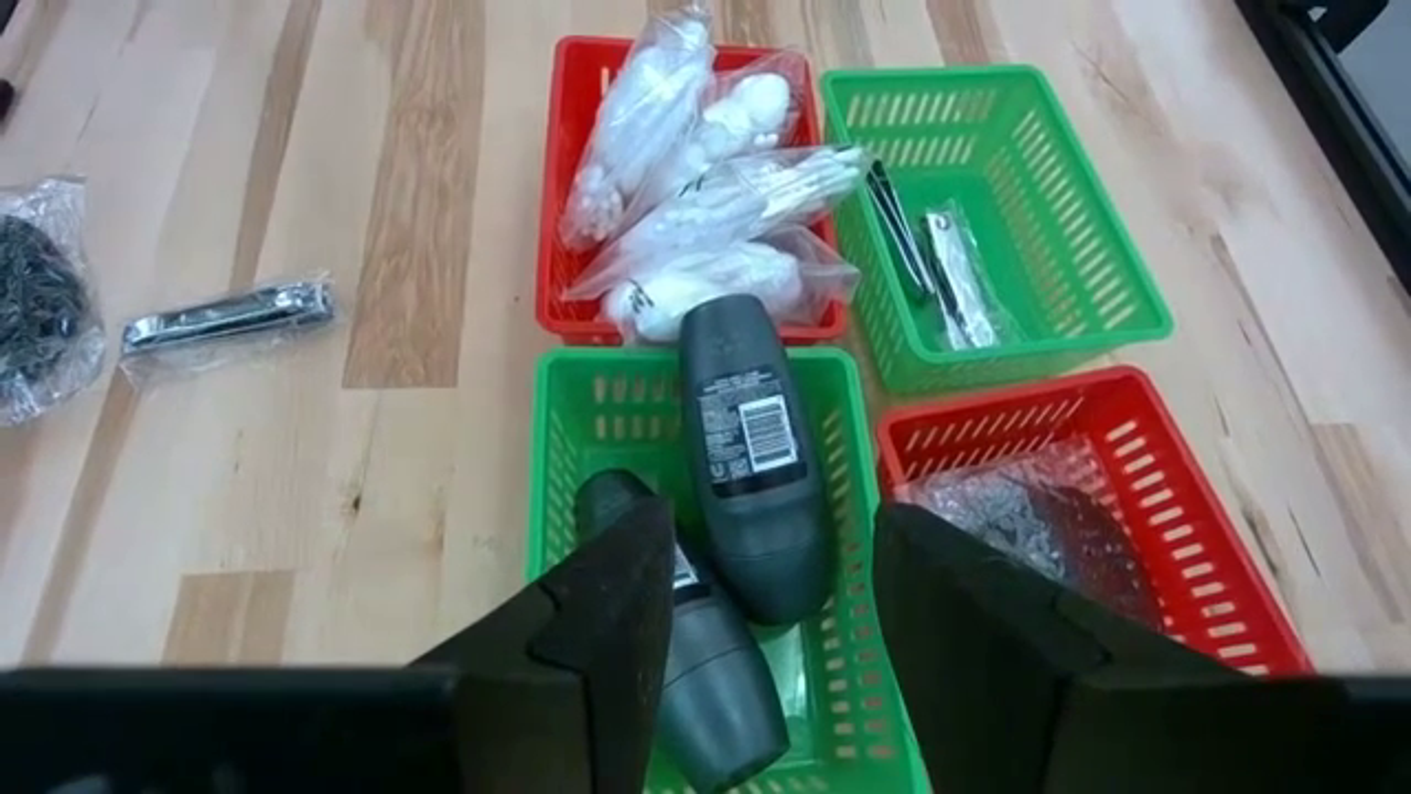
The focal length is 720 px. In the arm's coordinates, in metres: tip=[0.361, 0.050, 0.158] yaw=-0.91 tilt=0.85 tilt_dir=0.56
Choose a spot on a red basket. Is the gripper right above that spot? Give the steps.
Red basket: at (589, 56)
Where the gripper would land: (693, 653)
Offset right in the image ≈ -0.051 m
Offset up in the image ≈ 0.252 m
Image right, in the arm's axes = (cos(yaw), sin(yaw)) = (cos(-0.91), sin(-0.91)) = (0.614, -0.790)
Image up, in the arm's axes = (-sin(yaw), cos(yaw)) = (0.790, 0.614)
Move = offset right × image right + offset up × image up = -0.051 × (0.614, -0.790) + 0.252 × (0.790, 0.614) = (0.168, 0.195) m
New position = tip + move = (0.361, 0.050) + (0.168, 0.195) = (0.529, 0.245) m
Length of the move = √(0.168² + 0.195²) = 0.257 m
Lined up (within 0.02 m)? 0.257 ≥ 0.02, so no
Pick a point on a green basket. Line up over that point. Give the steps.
Green basket: at (966, 131)
Where the gripper would land: (693, 653)
Offset right in the image ≈ 0.139 m
Offset up in the image ≈ 0.258 m
Image right, in the arm's axes = (cos(yaw), sin(yaw)) = (cos(-0.91), sin(-0.91)) = (0.614, -0.790)
Image up, in the arm's axes = (-sin(yaw), cos(yaw)) = (0.790, 0.614)
Move = offset right × image right + offset up × image up = 0.139 × (0.614, -0.790) + 0.258 × (0.790, 0.614) = (0.289, 0.049) m
New position = tip + move = (0.361, 0.050) + (0.289, 0.049) = (0.650, 0.099) m
Length of the move = √(0.289² + 0.049²) = 0.293 m
Lined up already (within 0.02 m)? 0.293 ≥ 0.02, so no
